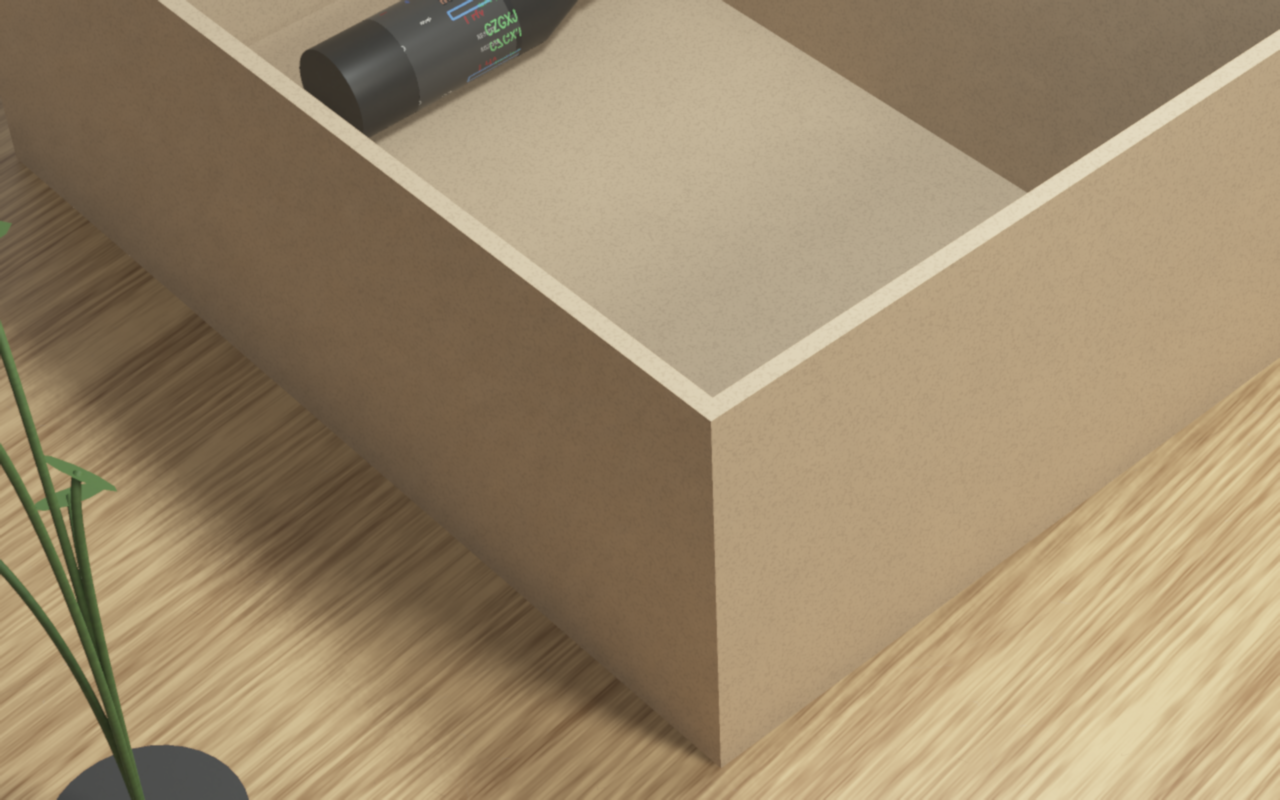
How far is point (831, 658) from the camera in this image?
48.05 inches

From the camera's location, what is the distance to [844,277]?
56.39 inches

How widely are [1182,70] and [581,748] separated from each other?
1.484 ft

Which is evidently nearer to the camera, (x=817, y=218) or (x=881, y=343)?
(x=881, y=343)

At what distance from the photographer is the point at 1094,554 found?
128.7cm

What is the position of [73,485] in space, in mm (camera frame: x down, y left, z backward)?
(31, 207, -978)

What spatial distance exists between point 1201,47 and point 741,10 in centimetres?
36.8

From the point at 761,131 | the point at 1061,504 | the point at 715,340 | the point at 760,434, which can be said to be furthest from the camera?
the point at 761,131

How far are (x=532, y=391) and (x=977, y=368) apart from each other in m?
0.195

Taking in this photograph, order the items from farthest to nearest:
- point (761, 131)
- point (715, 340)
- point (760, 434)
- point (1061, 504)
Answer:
1. point (761, 131)
2. point (715, 340)
3. point (1061, 504)
4. point (760, 434)

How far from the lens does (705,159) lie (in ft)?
4.947

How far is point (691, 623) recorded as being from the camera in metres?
1.154

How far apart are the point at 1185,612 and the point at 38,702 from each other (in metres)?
0.539

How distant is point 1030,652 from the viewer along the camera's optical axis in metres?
1.245

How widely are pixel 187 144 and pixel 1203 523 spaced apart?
1.747 ft

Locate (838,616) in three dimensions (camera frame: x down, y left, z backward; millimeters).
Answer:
(97, -89, -1204)

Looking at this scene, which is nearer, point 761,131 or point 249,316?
point 249,316

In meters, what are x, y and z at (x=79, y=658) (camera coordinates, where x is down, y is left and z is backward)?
(0.122, 0.265, -1.265)

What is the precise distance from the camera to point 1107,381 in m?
1.262

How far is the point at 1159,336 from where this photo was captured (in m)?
1.275

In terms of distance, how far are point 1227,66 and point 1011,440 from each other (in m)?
0.194

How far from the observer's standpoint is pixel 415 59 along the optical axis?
150.7cm
